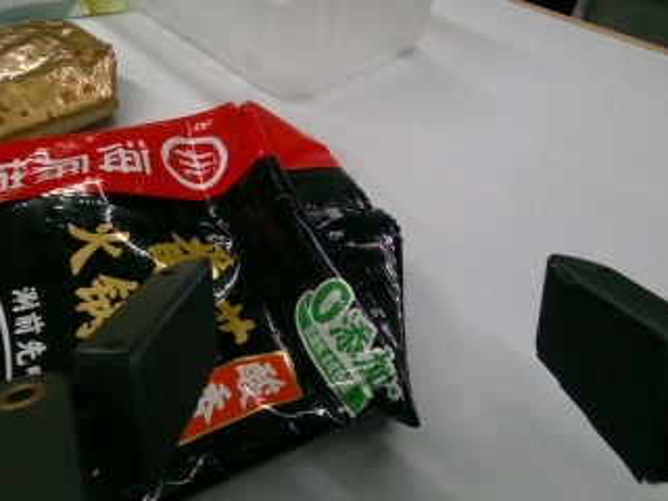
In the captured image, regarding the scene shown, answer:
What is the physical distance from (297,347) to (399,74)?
0.712 ft

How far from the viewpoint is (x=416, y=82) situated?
27.7 centimetres

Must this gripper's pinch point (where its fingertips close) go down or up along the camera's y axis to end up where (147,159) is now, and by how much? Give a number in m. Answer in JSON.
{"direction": "up", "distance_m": 0.039}

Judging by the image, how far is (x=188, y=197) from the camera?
0.16 m

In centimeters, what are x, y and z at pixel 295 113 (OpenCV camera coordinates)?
(-2.1, -7.4, 24.5)

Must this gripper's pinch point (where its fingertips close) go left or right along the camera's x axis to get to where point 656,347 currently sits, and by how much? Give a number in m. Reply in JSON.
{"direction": "right", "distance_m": 0.039}

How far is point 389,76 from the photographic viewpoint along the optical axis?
10.98 inches

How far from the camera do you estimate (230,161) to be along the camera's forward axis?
0.17 meters

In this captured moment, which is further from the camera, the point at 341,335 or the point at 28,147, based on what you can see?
the point at 28,147

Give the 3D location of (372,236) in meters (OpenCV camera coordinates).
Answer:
(0.012, -0.004, 0.145)

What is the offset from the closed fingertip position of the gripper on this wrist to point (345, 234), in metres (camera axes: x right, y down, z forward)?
(-0.006, -0.011, 0.032)

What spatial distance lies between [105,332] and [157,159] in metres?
0.11

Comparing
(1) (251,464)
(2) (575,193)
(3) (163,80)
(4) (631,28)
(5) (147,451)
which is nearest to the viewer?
(5) (147,451)

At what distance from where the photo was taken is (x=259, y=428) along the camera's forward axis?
0.11 metres

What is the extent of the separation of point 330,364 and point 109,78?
0.18m

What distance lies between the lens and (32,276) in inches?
4.92

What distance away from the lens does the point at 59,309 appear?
0.12 m

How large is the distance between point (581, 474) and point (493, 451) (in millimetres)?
25

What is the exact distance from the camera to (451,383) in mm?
147

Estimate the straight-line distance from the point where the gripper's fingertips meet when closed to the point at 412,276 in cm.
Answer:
6.7

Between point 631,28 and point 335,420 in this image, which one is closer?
point 335,420

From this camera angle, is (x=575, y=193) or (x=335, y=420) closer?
(x=335, y=420)

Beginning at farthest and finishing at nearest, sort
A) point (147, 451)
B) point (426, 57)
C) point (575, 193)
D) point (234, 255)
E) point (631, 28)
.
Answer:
point (631, 28)
point (426, 57)
point (575, 193)
point (234, 255)
point (147, 451)

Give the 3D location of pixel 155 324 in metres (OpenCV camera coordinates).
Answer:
(-0.026, 0.011, 0.067)

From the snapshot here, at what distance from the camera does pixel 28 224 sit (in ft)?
0.44

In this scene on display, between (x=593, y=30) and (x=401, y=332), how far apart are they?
363 mm
